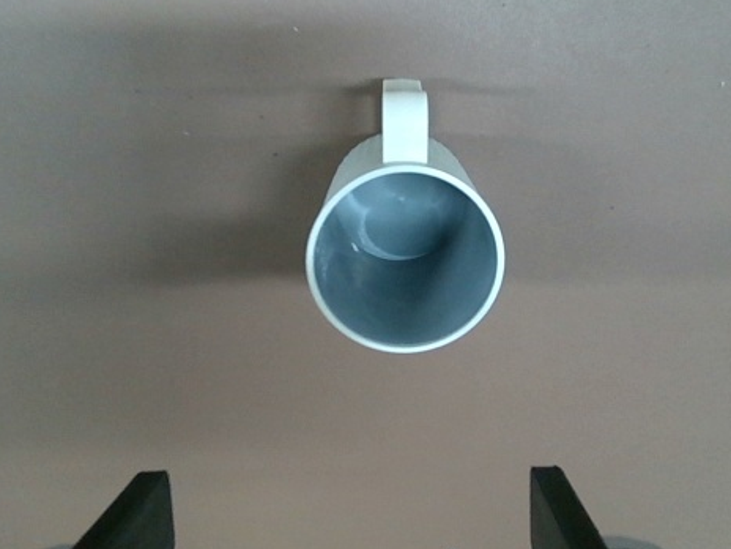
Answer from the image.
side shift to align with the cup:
right: 2 centimetres
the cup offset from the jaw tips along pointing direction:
18 centimetres
